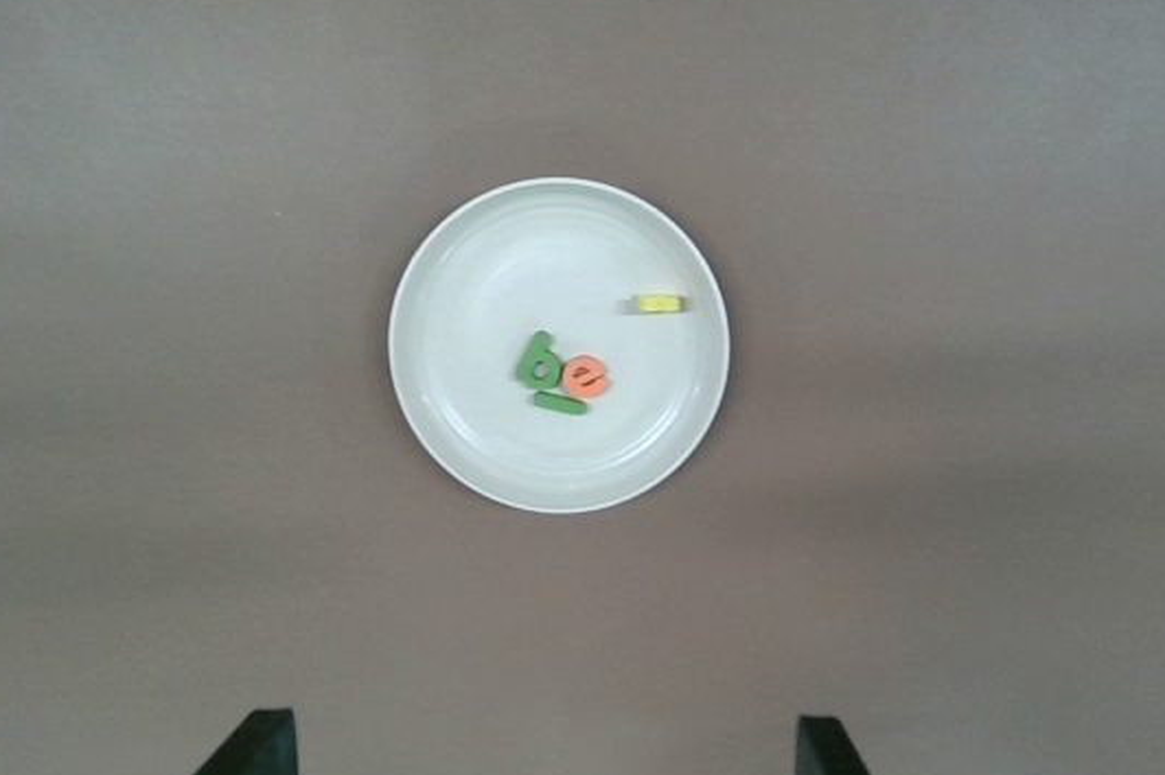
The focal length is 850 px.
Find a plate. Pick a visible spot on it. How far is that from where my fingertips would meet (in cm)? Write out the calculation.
Where the fingertips would meet: at (554, 734), depth ≈ 16.4 cm
Plate: at (557, 257), depth ≈ 49.7 cm
Ahead = object depth - fingertip depth = 49.7 - 16.4 = 33.3 cm
Right of the fingertips ≈ -2.0 cm
Down from the fingertips ≈ -15.9 cm
Straight-line distance = sqrt(ahead^2 + right^2 + down^2) = sqrt(33.3^2 + (-2.0)^2 + (-15.9)^2) = 37.0 cm
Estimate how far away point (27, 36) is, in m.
0.467
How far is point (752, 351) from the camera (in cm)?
51.8
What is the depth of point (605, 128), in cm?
48.4
